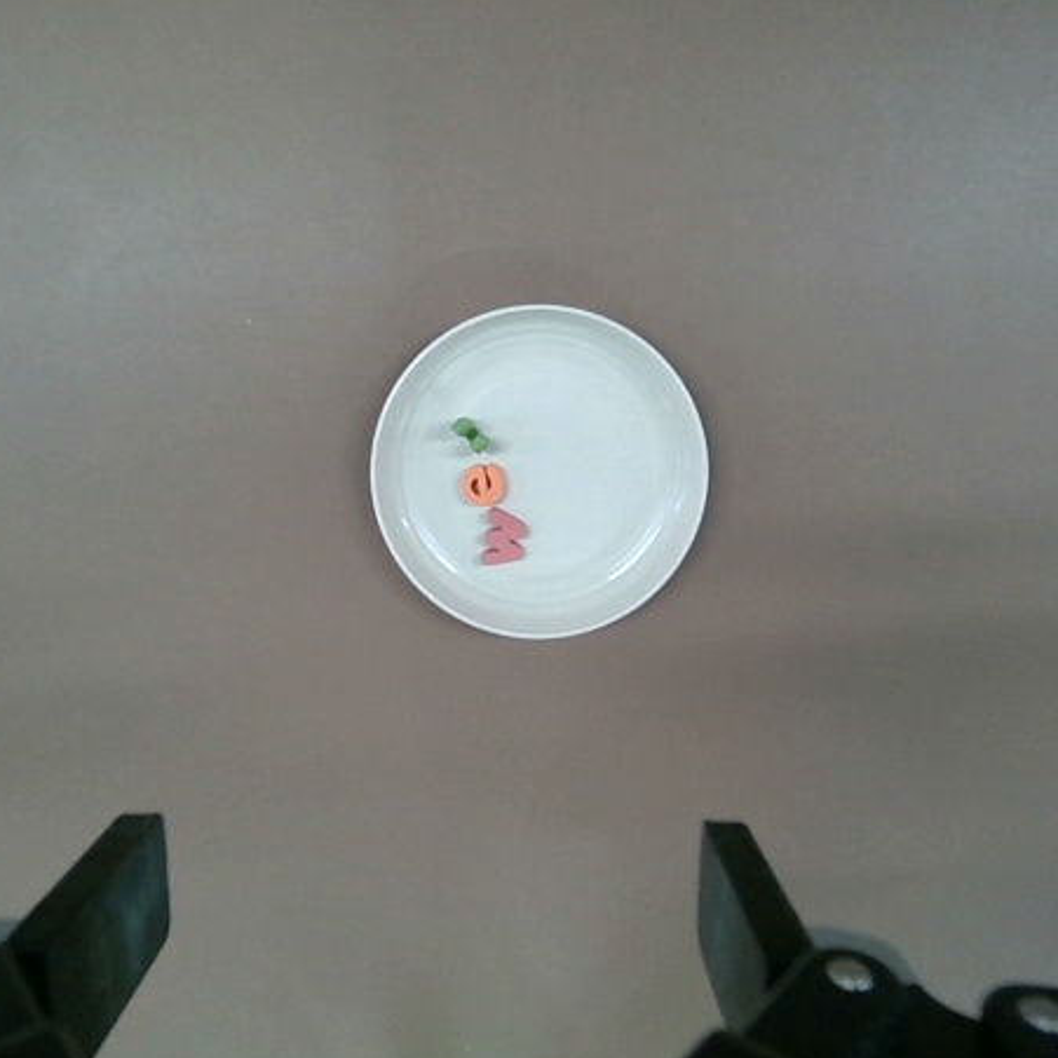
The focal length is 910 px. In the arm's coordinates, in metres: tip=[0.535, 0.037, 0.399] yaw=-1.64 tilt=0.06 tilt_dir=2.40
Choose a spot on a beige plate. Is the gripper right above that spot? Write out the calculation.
Beige plate: at (615, 463)
Spot straight below the gripper: (499, 504)
Offset right in the picture ≈ 0.071 m
Offset up in the picture ≈ 0.024 m
Picture right, in the arm's axes = (cos(yaw), sin(yaw)) = (cos(-1.64), sin(-1.64)) = (-0.069, -0.998)
Picture up, in the arm's axes = (-sin(yaw), cos(yaw)) = (0.998, -0.069)
Move = offset right · picture right + offset up · picture up = 0.071 · (-0.069, -0.998) + 0.024 · (0.998, -0.069) = (0.019, -0.073) m
Goal = tip + move = (0.535, 0.037) + (0.019, -0.073) = (0.554, -0.036) m
Length of the move = √(0.019² + (-0.073)²) = 0.075 m
Lined up (within 0.02 m)? 0.075 ≥ 0.02, so no
